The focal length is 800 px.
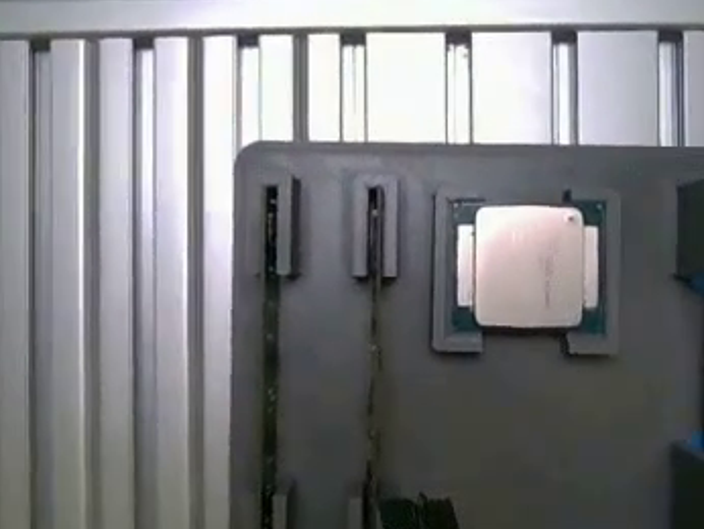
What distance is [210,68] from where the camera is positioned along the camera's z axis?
0.999 ft

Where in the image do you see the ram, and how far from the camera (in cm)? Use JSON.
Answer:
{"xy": [373, 379], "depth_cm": 28.9}

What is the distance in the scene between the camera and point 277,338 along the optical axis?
29.3 centimetres

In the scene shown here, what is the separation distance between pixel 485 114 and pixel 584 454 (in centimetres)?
13.0

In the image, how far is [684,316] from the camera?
0.948 ft

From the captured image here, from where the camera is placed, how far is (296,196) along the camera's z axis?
0.926 ft

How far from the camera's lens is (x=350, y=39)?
306 millimetres

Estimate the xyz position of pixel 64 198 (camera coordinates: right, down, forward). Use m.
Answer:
(-0.109, -0.025, 0.303)

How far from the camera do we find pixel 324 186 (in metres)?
0.29

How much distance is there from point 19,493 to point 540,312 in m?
0.20

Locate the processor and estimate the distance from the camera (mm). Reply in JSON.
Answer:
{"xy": [530, 265], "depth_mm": 277}

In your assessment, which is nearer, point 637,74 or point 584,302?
point 584,302

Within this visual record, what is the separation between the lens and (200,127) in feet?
1.00

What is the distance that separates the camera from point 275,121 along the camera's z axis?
30.3cm

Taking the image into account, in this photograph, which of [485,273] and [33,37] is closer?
[485,273]

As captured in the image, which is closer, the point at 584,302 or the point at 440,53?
the point at 584,302

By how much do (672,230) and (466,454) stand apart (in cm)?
11.0

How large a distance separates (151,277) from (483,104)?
0.460 feet

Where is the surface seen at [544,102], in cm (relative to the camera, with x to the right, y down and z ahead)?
(7.1, -6.0, 29.9)
